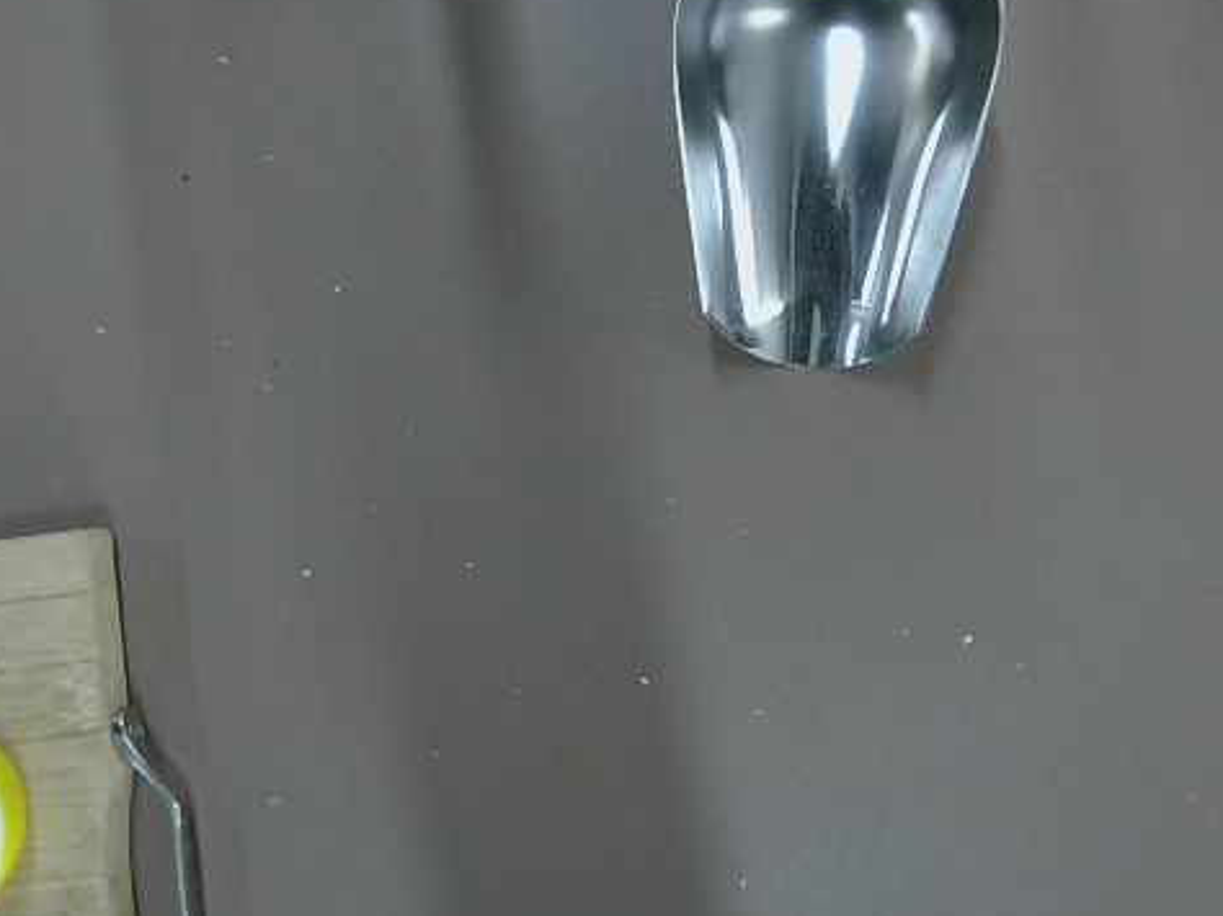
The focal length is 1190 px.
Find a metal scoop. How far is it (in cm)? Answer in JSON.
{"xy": [834, 117], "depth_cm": 36.4}
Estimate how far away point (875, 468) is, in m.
0.380
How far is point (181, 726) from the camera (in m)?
0.397
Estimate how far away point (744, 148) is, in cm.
36.6
